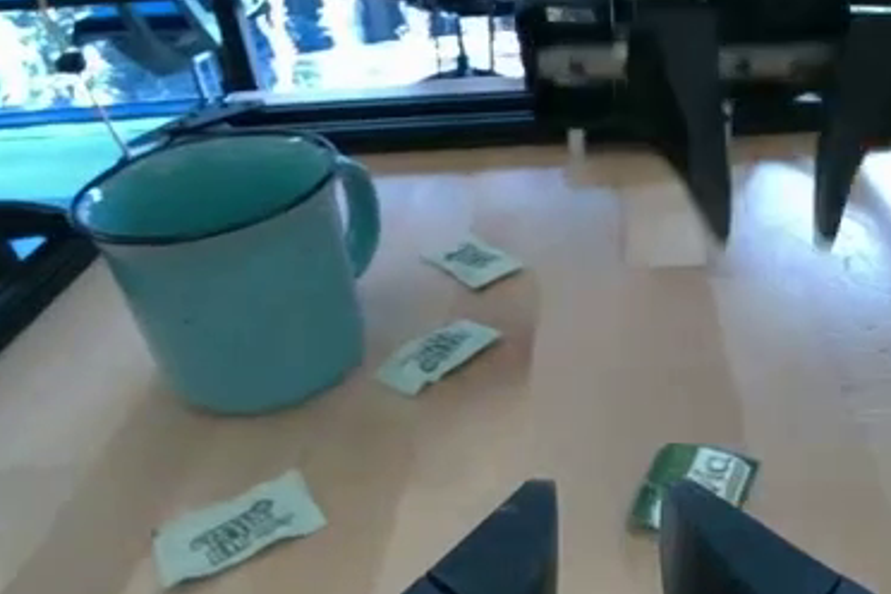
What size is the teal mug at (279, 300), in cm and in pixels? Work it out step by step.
Real size: about 12.9 cm
Edge pixels: (189, 143), (328, 386)
Apparent size = sqrt((328 - 189)^2 + (386 - 143)^2) = 280 px
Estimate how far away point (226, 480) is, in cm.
31.9
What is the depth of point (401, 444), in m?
0.330
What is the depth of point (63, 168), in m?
2.476
